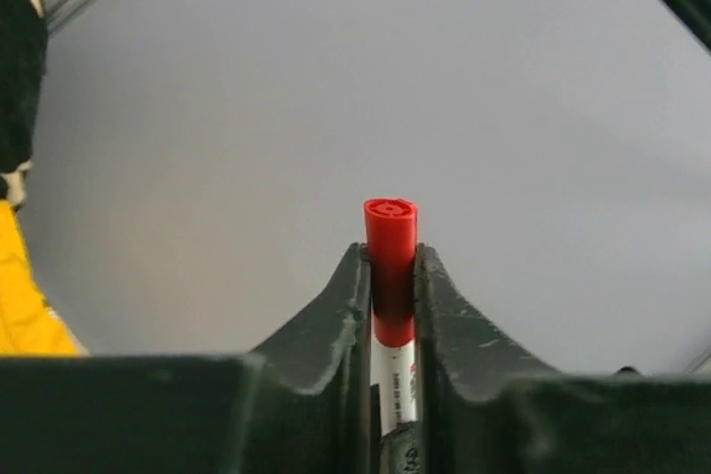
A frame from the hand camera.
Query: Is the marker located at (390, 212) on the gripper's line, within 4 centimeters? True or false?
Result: True.
